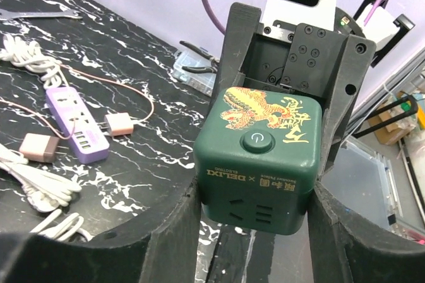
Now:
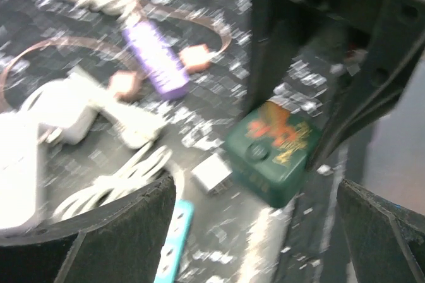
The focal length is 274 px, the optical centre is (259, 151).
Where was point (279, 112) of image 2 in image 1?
moved
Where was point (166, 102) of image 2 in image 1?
[82, 166]
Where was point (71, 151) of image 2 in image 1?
out of view
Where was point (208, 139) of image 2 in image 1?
[124, 204]
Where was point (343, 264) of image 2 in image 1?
out of view
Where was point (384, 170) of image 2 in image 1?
hidden
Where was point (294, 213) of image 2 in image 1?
[210, 276]
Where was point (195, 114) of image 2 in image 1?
[114, 177]
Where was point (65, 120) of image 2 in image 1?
out of view
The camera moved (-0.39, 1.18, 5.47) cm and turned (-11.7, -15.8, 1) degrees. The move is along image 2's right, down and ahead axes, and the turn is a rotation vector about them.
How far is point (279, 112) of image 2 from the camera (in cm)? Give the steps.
Same point in image 1: it moved, so can't triangulate
Depth by eye ≈ 19.6 cm
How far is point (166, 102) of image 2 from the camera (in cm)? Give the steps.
Same point in image 1: (82, 166)
Lens distortion: small
Without the rotation = (82, 166) rotated by (11.7, 15.8, -1) degrees = (174, 113)
Parallax in y = 113 − 102 = 11 px
Pixels from centre = 113 − 151 = -38 px
Depth = (focal length × move down − pixels from centre × move ahead) / parallax = (274 × 1.18 − (-38) × 5.47) / 11 = (323.32 − (-207.86)) / 11 = 531.18 / 11 = 48.3 cm
